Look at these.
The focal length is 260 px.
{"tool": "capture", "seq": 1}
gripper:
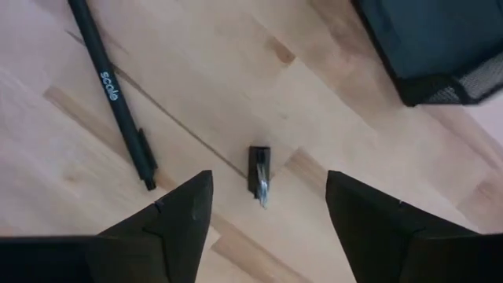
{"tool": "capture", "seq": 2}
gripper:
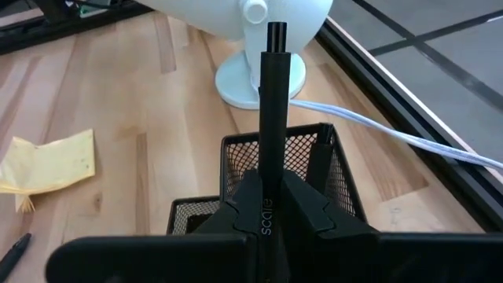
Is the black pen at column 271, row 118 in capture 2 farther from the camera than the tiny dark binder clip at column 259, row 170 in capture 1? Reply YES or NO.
NO

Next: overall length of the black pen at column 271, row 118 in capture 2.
6 cm

